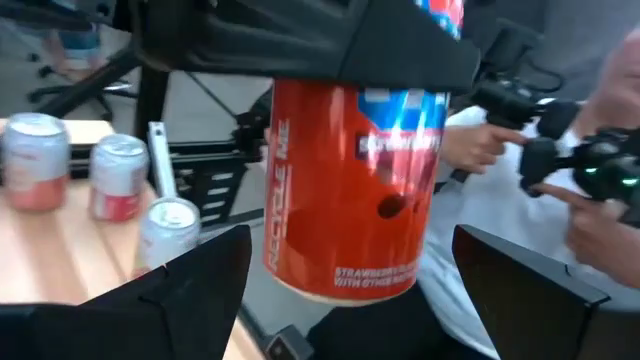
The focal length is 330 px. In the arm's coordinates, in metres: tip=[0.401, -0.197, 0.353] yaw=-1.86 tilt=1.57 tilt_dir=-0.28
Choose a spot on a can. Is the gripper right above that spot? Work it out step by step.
Can: at (349, 180)
Spot straight below the gripper: (352, 239)
Offset right in the picture ≈ -0.010 m
Offset up in the picture ≈ 0.000 m
Picture right, in the arm's axes = (cos(yaw), sin(yaw)) = (cos(-1.86), sin(-1.86)) = (-0.285, -0.958)
Picture up, in the arm's axes = (-sin(yaw), cos(yaw)) = (0.958, -0.285)
Move = offset right * picture right + offset up * picture up = -0.010 * (-0.285, -0.958) + 0.000 * (0.958, -0.285) = (0.003, 0.010) m
Goal = tip + move = (0.401, -0.197) + (0.003, 0.010) = (0.404, -0.187) m
Distance to move = sqrt(0.003^2 + 0.010^2) = 0.010 m
Lined up (within 0.02 m)? 0.010 < 0.02, so yes
